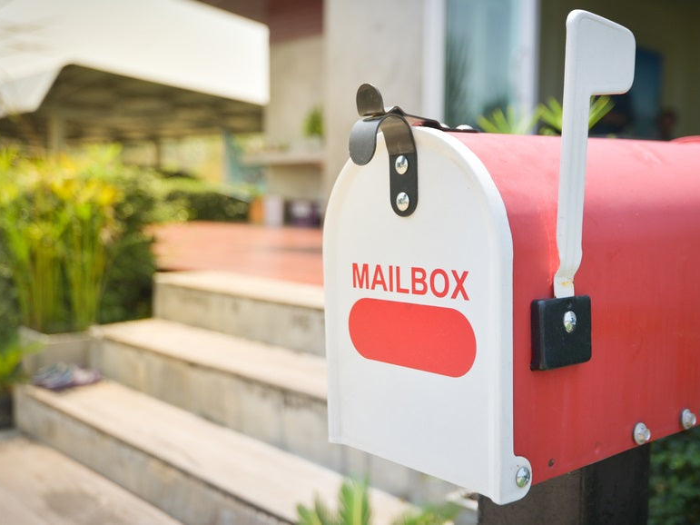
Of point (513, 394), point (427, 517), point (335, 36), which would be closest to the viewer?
point (513, 394)

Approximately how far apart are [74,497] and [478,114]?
3465 millimetres

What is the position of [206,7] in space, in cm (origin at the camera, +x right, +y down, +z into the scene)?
(-169, -302, 847)

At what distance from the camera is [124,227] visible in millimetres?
3937

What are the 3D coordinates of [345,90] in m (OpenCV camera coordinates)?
(-0.03, -1.33, 5.46)

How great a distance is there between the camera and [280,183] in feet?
33.6

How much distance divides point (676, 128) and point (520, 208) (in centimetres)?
841

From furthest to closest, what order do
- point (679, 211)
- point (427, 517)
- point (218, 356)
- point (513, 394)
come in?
point (218, 356) > point (427, 517) > point (679, 211) > point (513, 394)

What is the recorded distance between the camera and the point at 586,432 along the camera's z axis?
0.90 m

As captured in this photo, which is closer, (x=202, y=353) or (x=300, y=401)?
(x=300, y=401)

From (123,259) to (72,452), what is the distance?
4.08ft

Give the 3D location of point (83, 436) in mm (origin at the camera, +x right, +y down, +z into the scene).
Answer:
(-1084, 710, 2948)

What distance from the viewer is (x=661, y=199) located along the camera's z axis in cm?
101

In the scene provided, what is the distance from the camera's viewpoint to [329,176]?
5.58m

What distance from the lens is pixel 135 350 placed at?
3315mm

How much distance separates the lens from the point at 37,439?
3.33 meters

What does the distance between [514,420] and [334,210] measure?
1.26 ft

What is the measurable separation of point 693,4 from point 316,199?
5381 mm

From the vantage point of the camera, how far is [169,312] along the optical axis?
3.81 meters

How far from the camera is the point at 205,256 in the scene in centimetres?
510

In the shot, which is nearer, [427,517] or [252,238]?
[427,517]

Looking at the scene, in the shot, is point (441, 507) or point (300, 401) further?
point (300, 401)

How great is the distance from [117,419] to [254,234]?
5.07 metres
